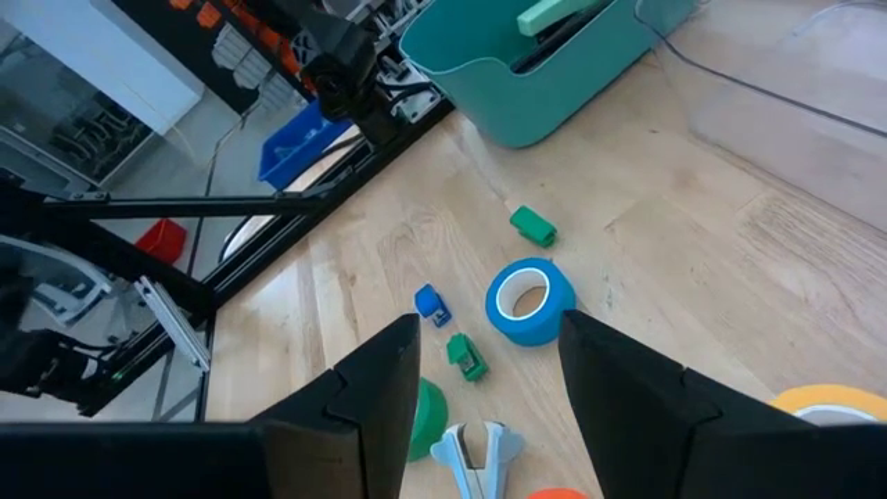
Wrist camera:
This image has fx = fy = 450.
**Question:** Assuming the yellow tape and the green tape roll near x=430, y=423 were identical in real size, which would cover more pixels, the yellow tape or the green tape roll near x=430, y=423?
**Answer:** The yellow tape.

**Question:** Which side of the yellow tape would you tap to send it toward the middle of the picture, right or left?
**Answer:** Right.

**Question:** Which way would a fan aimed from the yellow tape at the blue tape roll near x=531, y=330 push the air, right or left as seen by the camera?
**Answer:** Left.

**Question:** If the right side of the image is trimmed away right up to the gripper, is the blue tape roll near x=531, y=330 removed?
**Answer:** Yes.

